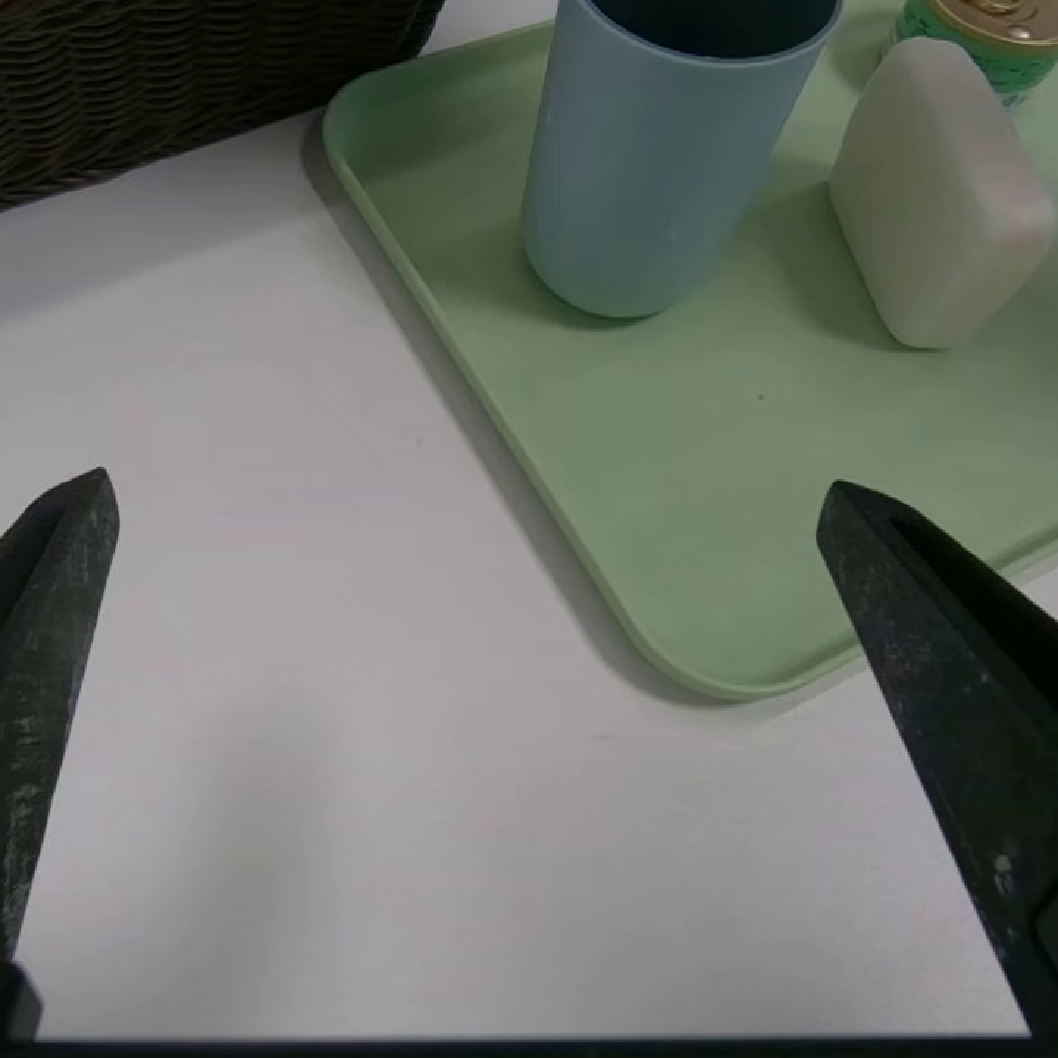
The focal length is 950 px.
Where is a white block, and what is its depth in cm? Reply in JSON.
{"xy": [938, 185], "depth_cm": 28.4}
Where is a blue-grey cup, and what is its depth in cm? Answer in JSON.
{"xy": [676, 71], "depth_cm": 22.8}
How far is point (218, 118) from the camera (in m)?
0.344
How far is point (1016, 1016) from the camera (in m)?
0.227
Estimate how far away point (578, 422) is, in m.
0.300
